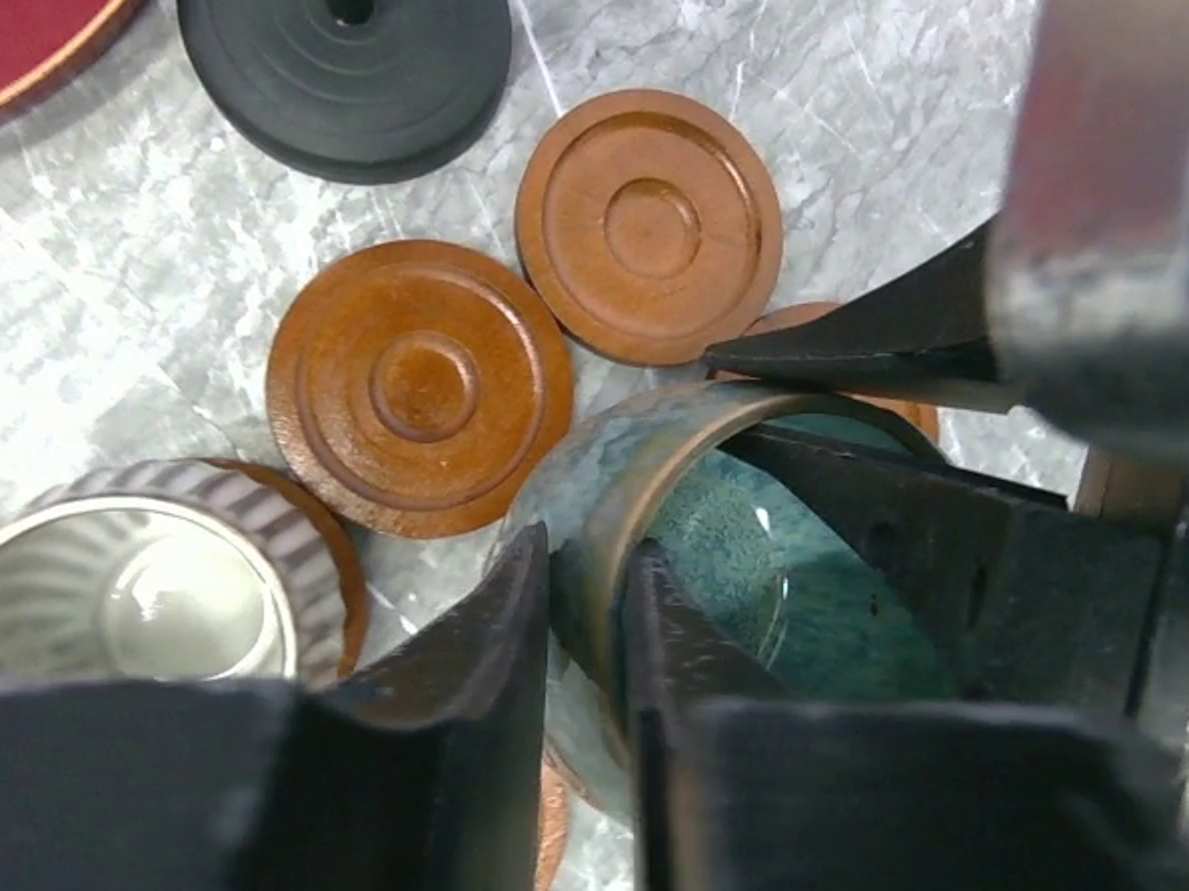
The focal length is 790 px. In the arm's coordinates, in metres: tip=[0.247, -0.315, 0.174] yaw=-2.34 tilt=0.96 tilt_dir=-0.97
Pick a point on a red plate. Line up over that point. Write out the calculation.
Red plate: pixel (50, 16)
Going straight down, the gripper lands at: (591, 545)
Error right in the picture ≈ -0.152 m
Error up in the picture ≈ 0.167 m
Picture right, in the arm's axes = (cos(yaw), sin(yaw)) = (cos(-2.34), sin(-2.34)) = (-0.696, -0.718)
Picture up, in the arm's axes = (-sin(yaw), cos(yaw)) = (0.718, -0.696)
Move = error right × picture right + error up × picture up = -0.152 × (-0.696, -0.718) + 0.167 × (0.718, -0.696) = (0.226, -0.007) m
Target = tip + move = (0.247, -0.315) + (0.226, -0.007) = (0.473, -0.322) m
Distance to move = √(0.226² + (-0.007)²) = 0.226 m
Already lined up (within 0.02 m)? 0.226 ≥ 0.02, so no
